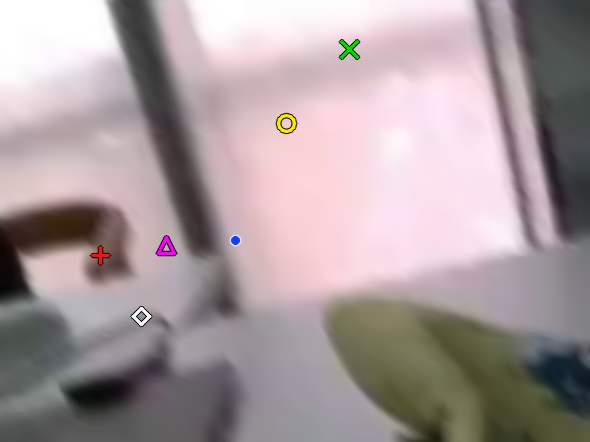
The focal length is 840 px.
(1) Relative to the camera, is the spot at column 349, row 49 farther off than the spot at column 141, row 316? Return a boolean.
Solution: true
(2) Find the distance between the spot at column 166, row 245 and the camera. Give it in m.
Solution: 1.92 m
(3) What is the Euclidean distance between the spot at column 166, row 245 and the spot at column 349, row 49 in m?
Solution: 0.60 m
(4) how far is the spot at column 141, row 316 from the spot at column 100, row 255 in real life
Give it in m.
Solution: 0.71 m
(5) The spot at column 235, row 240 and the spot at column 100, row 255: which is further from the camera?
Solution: the spot at column 235, row 240
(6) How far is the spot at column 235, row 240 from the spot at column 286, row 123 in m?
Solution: 0.29 m
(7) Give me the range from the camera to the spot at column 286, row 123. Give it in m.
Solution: 1.78 m
